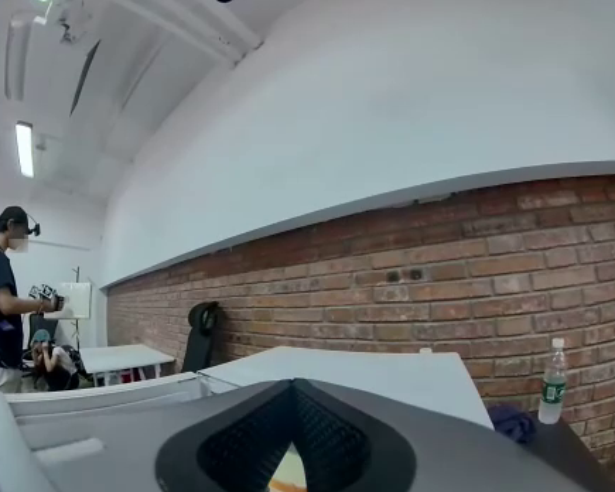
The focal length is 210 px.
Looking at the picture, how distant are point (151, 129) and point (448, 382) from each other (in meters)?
3.051

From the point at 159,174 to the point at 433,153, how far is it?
1.947 meters

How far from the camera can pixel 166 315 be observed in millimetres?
1374

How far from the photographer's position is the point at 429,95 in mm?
563

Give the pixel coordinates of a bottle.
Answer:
(552, 378)

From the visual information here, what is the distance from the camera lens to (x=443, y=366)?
298 millimetres

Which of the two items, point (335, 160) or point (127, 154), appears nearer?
point (335, 160)

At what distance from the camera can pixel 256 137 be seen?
3.063ft

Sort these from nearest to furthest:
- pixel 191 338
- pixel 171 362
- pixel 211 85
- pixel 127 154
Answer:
pixel 191 338 → pixel 171 362 → pixel 211 85 → pixel 127 154

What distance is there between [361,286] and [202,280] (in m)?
0.943

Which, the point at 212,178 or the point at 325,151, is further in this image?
the point at 212,178

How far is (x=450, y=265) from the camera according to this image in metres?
0.573

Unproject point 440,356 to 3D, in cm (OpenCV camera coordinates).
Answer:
(26.7, 21.1, 34.9)

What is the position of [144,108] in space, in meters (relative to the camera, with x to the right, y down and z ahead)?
(-1.633, -1.482, 1.702)

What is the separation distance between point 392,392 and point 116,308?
354.0 centimetres

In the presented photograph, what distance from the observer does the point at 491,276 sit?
1.656ft

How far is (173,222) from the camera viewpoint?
4.052 feet

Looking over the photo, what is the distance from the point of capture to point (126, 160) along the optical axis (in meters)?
2.321

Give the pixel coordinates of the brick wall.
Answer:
(523, 284)
